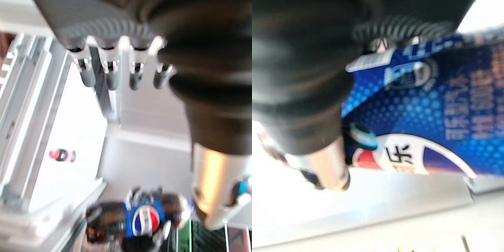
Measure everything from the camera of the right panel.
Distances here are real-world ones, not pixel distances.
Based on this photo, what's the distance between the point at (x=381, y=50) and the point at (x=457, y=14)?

roughly 4.1 cm

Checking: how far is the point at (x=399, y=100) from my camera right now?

roughly 7.8 cm

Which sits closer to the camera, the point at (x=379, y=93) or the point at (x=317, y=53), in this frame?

the point at (x=317, y=53)

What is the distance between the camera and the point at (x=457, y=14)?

roughly 6.4 cm

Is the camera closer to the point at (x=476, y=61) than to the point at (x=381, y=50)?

yes

